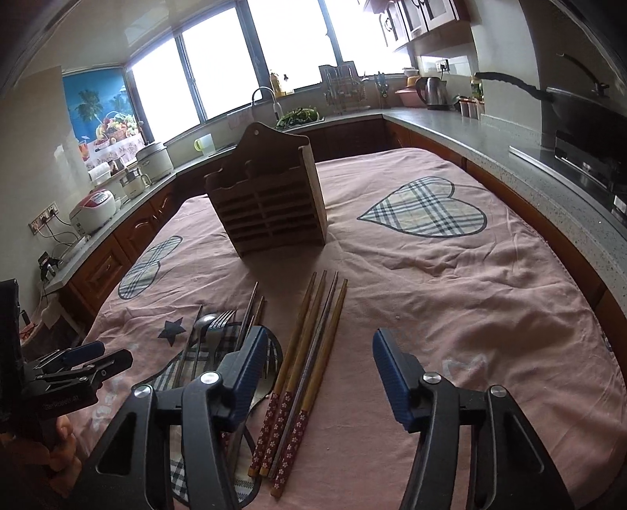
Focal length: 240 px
Report the depth value at the wooden chopsticks located at x=310, y=353. Use mm. Digits only. 207
Given 100 mm, is the spot at pixel x=328, y=288 nearer the camera than that? No.
Taking depth into account, what's the distance between the wooden chopsticks located at x=310, y=353 and the spot at pixel x=328, y=288 (mm)? Digits only. 84
Is the spot at pixel x=192, y=104 nearer to the camera than the spot at pixel x=175, y=354, or the other way round? spot at pixel x=175, y=354
Along the viewing direction, how far away is the spot at pixel x=180, y=91 (mm)? Digits only. 1560
